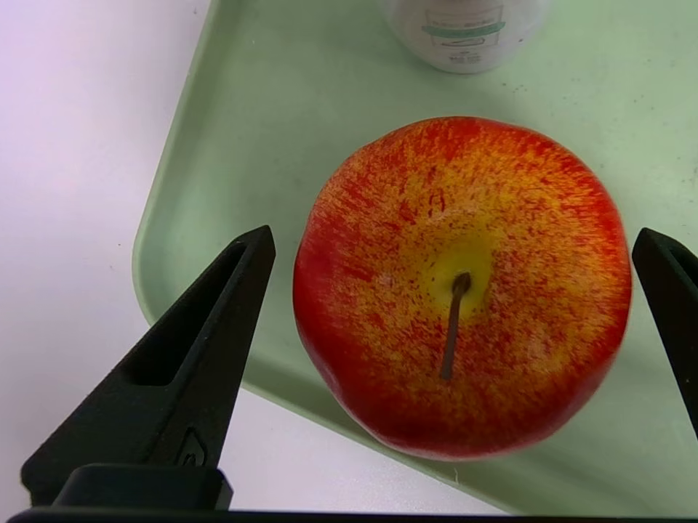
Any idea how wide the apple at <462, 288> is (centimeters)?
7 cm.
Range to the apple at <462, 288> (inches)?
4 in.
